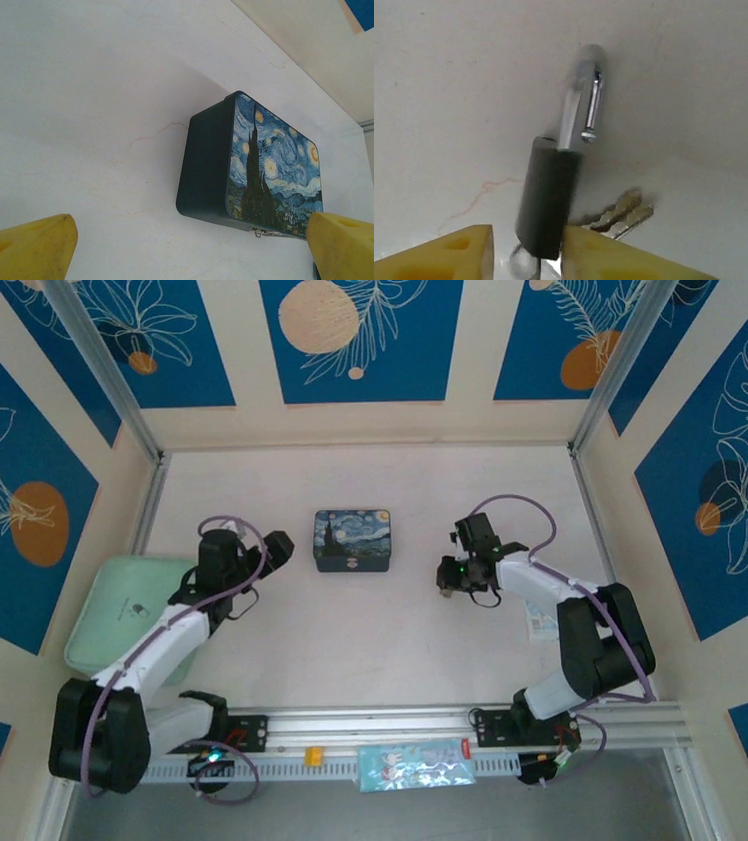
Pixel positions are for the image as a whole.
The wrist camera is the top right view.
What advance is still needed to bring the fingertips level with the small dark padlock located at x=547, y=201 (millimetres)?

Approximately 15 millimetres.

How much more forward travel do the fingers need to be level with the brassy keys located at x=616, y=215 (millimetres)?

25 millimetres more.

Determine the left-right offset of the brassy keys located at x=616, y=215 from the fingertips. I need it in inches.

1.1 inches right, more or less.

